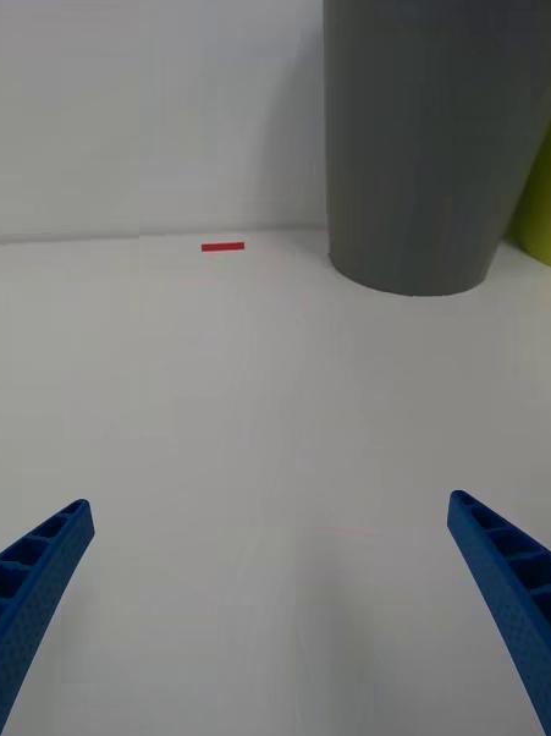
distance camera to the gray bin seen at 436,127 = 0.338 meters
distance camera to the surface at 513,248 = 0.514 meters
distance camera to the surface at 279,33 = 0.432 meters
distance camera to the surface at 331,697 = 0.173 meters
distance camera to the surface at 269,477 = 0.258 meters
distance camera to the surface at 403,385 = 0.323 meters
